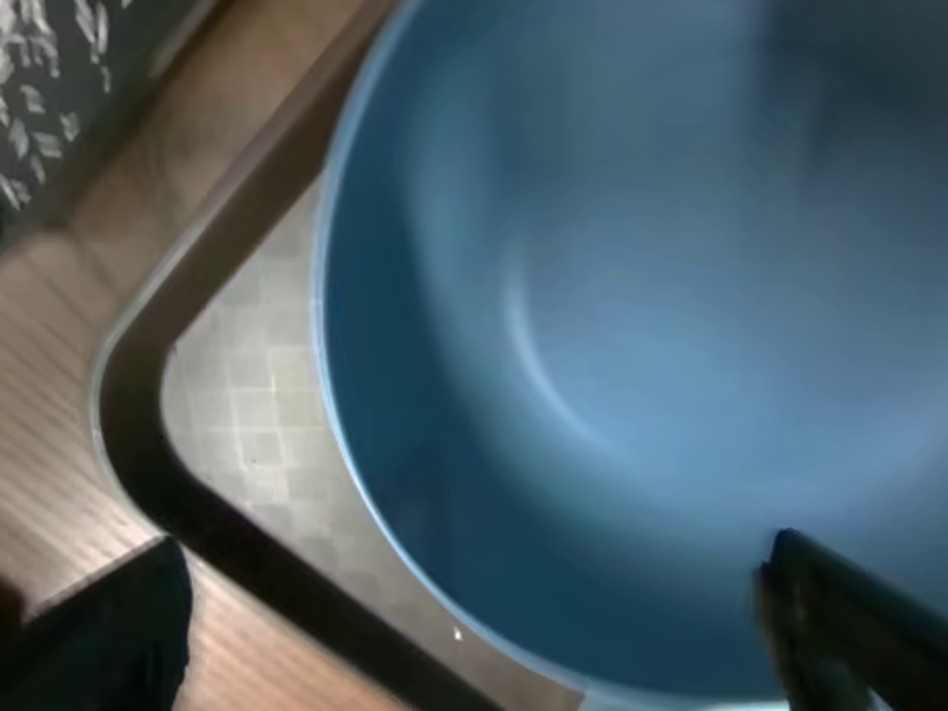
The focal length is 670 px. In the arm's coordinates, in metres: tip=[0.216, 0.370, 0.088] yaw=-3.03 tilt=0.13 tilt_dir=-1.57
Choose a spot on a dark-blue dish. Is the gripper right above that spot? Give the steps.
Dark-blue dish: at (718, 289)
Spot straight below the gripper: (460, 385)
Error right in the image ≈ 0.069 m
Error up in the image ≈ 0.023 m
Image right, in the arm's axes = (cos(yaw), sin(yaw)) = (cos(-3.03), sin(-3.03)) = (-0.994, -0.111)
Image up, in the arm's axes = (-sin(yaw), cos(yaw)) = (0.111, -0.994)
Move = error right × image right + error up × image up = 0.069 × (-0.994, -0.111) + 0.023 × (0.111, -0.994) = (-0.066, -0.031) m
New position = tip + move = (0.216, 0.370) + (-0.066, -0.031) = (0.150, 0.339) m
Distance to move = √((-0.066)² + (-0.031)²) = 0.073 m
Lined up (within 0.02 m)? 0.073 ≥ 0.02, so no
